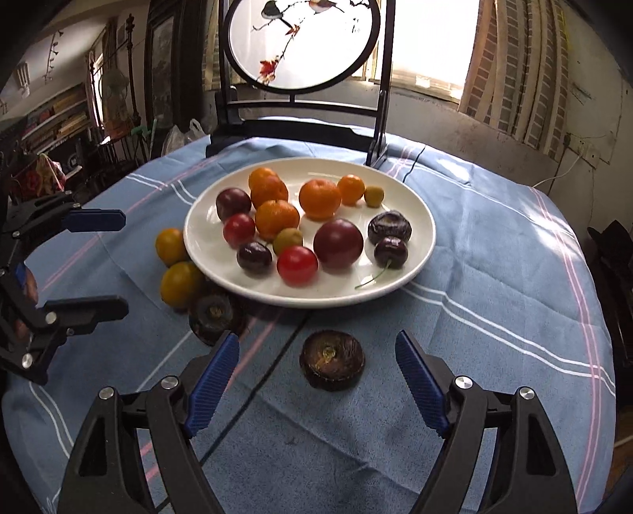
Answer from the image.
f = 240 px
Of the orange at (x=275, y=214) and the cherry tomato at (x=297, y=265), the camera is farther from the orange.
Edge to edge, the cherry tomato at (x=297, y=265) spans 3cm.
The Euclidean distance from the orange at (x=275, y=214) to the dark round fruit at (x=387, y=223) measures 11cm.
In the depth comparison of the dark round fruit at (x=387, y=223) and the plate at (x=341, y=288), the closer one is the plate.
